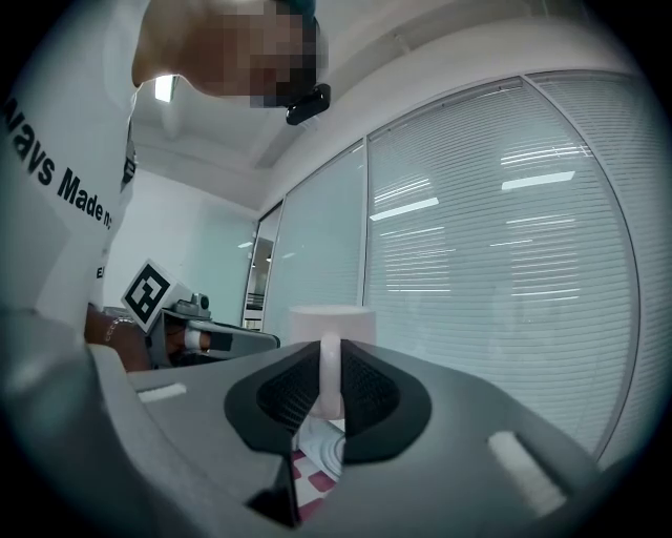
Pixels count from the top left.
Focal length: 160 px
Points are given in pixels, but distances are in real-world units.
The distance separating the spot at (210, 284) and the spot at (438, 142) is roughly 123.5 inches.
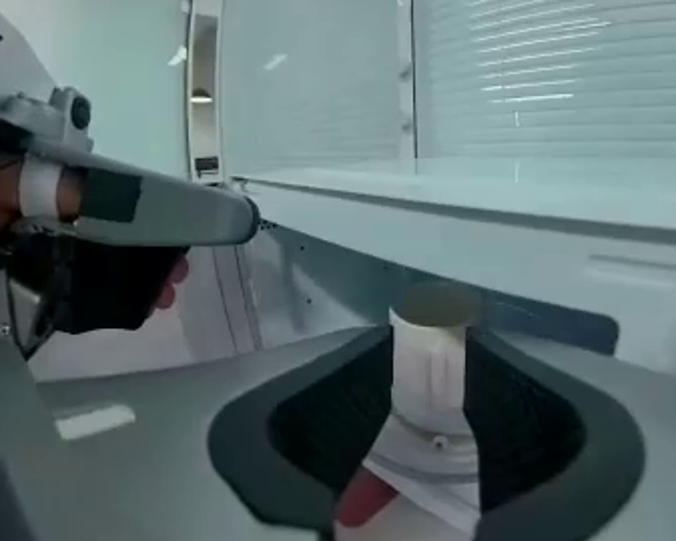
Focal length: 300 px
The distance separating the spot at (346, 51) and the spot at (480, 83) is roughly 15.2 inches.
